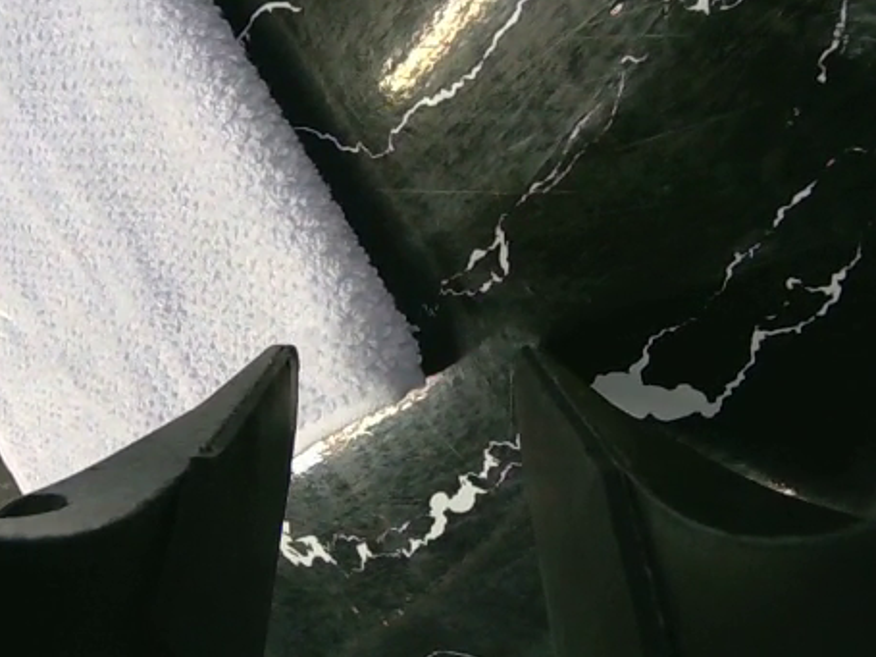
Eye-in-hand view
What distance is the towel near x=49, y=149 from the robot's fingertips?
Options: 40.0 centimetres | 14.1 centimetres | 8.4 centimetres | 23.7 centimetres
14.1 centimetres
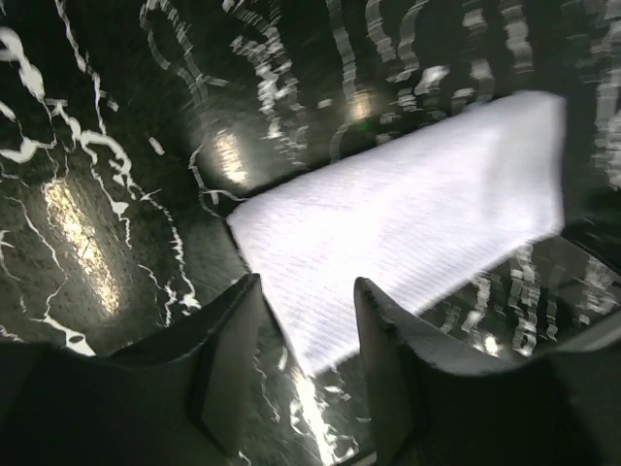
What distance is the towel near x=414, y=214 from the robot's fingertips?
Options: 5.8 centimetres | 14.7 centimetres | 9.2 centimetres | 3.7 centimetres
14.7 centimetres
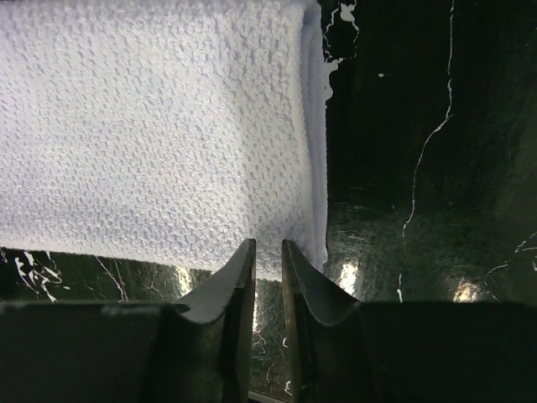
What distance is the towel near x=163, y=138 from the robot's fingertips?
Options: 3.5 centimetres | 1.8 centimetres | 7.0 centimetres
7.0 centimetres
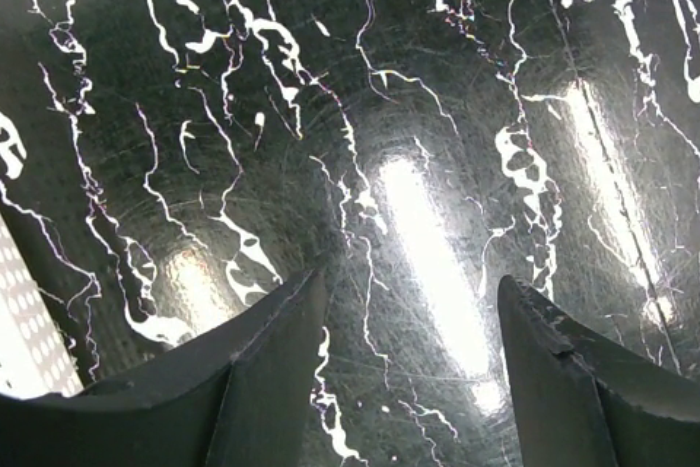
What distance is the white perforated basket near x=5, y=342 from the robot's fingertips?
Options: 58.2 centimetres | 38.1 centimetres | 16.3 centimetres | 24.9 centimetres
16.3 centimetres
